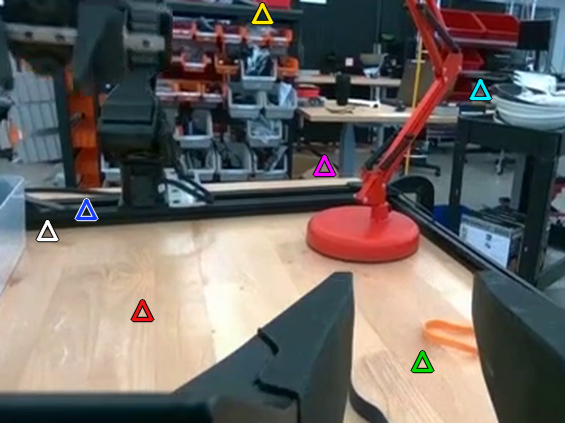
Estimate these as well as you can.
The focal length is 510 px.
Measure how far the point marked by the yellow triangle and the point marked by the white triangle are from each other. As the crow flies, the point marked by the yellow triangle to the point marked by the white triangle is 170.4 cm.
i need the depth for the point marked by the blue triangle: The camera's distance to the point marked by the blue triangle comes out to 71.3 cm.
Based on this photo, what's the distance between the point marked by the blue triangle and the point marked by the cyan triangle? The straight-line distance between the point marked by the blue triangle and the point marked by the cyan triangle is 276.1 cm.
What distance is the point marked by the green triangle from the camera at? Looking through the camera, the point marked by the green triangle is about 40.6 cm away.
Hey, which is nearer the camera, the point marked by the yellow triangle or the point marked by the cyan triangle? Depth-wise, of the point marked by the yellow triangle and the point marked by the cyan triangle, the nearer is the point marked by the yellow triangle.
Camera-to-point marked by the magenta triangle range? Measured from the camera, the point marked by the magenta triangle is 310.9 cm away.
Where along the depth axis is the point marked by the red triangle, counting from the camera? The camera's distance to the point marked by the red triangle comes out to 49.6 cm.
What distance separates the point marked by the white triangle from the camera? From the lens, the point marked by the white triangle is about 69.8 cm away.
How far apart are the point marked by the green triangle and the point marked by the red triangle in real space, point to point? From the point marked by the green triangle to the point marked by the red triangle it is 26.2 cm.
